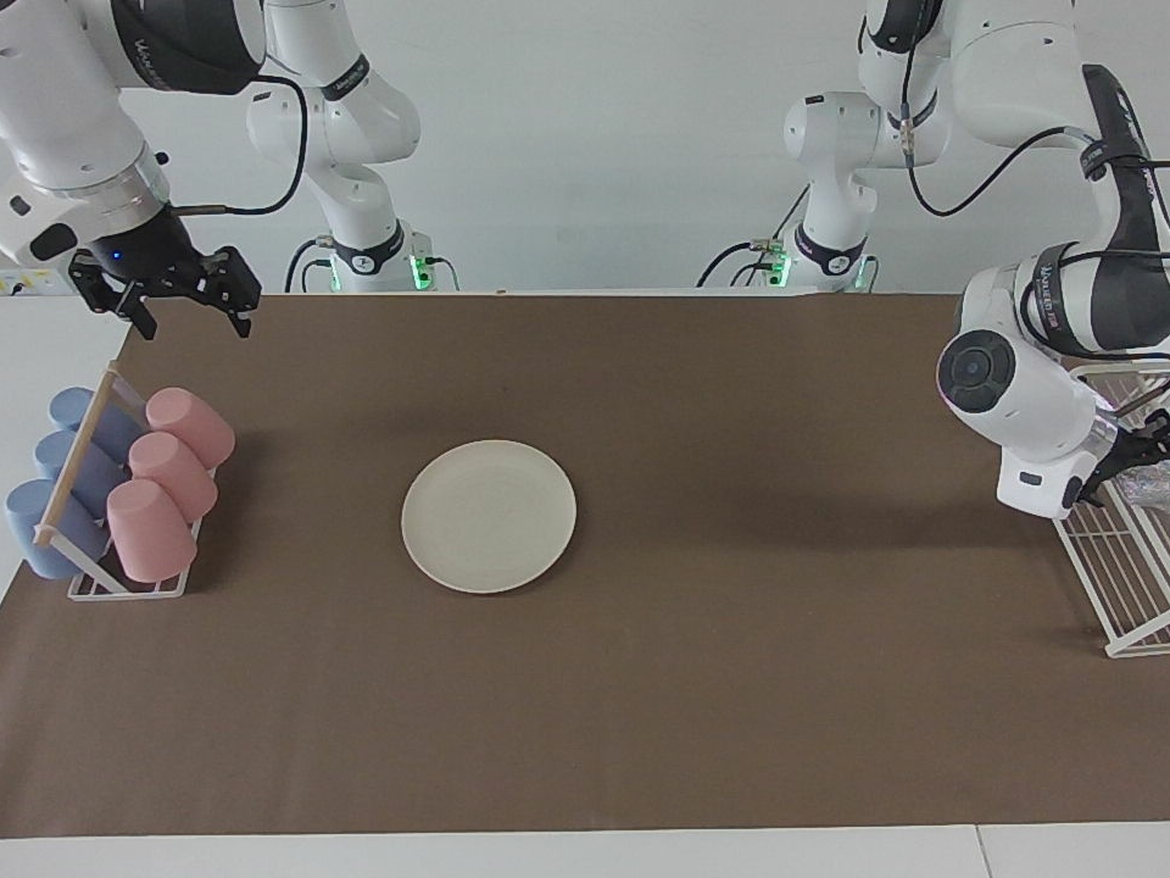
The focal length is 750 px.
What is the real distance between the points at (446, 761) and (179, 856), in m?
0.276
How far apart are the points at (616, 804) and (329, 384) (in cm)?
71.8
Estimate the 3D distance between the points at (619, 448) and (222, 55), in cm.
67.3
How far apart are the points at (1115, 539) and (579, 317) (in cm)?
81.8
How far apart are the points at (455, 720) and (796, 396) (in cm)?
66.4
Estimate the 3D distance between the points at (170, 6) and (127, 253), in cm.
19.1
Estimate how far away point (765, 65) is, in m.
1.580
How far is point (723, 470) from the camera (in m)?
1.052
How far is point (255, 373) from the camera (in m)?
1.135
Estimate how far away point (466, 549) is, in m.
0.965
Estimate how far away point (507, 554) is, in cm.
96.1
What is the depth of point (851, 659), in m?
0.897
